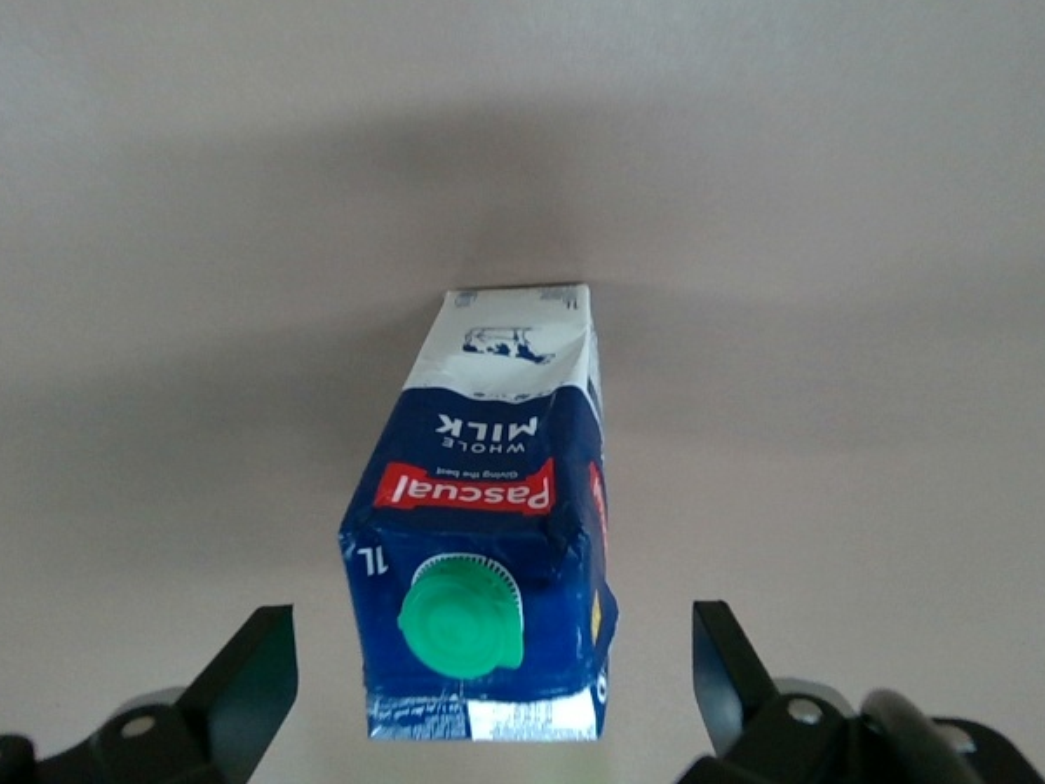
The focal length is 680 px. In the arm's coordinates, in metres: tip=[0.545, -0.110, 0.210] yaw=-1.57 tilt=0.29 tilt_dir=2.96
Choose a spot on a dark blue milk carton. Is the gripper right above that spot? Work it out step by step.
Dark blue milk carton: pixel (474, 530)
Going straight down, the gripper lands at: (500, 573)
Offset right in the image ≈ -0.008 m
Offset up in the image ≈ 0.007 m
Image right, in the arm's axes = (cos(yaw), sin(yaw)) = (cos(-1.57), sin(-1.57)) = (0.001, -1.000)
Image up, in the arm's axes = (-sin(yaw), cos(yaw)) = (1.000, 0.001)
Move = offset right × image right + offset up × image up = -0.008 × (0.001, -1.000) + 0.007 × (1.000, 0.001) = (0.007, 0.008) m
Goal = tip + move = (0.545, -0.110) + (0.007, 0.008) = (0.552, -0.102) m
Length of the move = √(0.007² + 0.008²) = 0.011 m
Lined up (within 0.02 m)? 0.011 < 0.02, so yes
